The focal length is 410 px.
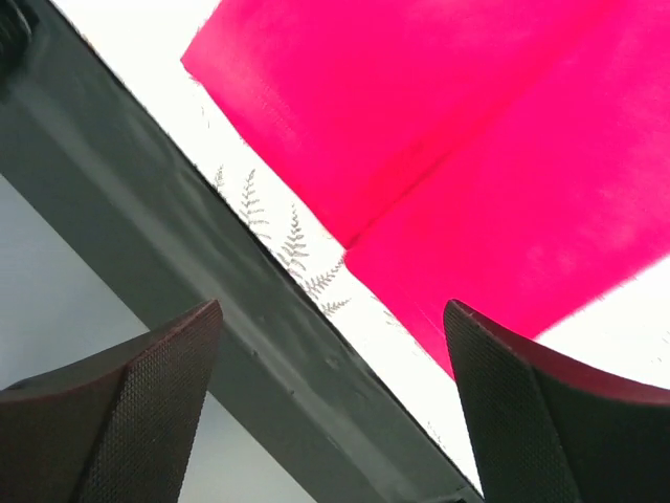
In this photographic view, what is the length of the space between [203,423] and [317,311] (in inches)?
6.05

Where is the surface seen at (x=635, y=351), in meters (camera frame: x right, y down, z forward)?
(0.162, 0.051, 0.219)

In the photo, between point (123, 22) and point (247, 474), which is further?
point (247, 474)

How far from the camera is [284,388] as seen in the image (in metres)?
0.29

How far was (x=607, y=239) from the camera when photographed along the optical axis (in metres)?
0.20

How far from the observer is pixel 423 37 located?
0.19m

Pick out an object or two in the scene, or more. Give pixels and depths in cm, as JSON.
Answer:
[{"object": "dark rail", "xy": [254, 327], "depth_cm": 27.9}]

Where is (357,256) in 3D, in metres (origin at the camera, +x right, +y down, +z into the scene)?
(0.013, 0.000, 0.235)

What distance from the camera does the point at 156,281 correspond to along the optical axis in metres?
0.28

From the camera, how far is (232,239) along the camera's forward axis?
257 millimetres

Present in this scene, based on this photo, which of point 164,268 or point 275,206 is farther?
point 164,268

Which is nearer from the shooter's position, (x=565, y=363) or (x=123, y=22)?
(x=565, y=363)

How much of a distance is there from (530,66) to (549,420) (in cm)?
16.2

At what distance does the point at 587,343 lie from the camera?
22.4 cm

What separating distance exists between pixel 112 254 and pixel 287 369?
146 millimetres

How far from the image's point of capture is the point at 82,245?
0.953 ft

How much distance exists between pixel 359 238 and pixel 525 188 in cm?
8.8

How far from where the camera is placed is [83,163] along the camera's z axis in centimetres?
26.4
